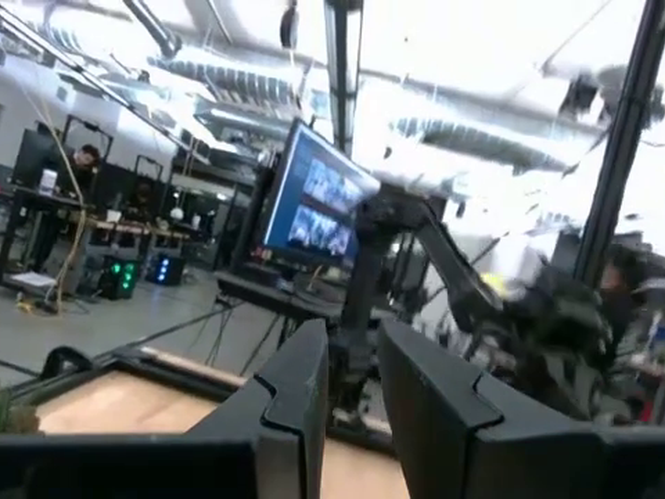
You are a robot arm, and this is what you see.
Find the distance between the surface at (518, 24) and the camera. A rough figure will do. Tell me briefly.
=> The depth of the surface at (518, 24) is 11ft.
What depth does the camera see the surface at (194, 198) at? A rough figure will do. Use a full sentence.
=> The distance between the camera and the surface at (194, 198) comes out to 18ft.
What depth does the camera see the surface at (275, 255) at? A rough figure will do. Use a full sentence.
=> The z-distance from the camera to the surface at (275, 255) is 5ft.
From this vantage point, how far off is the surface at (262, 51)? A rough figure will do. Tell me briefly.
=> From the lens, the surface at (262, 51) is about 15ft away.
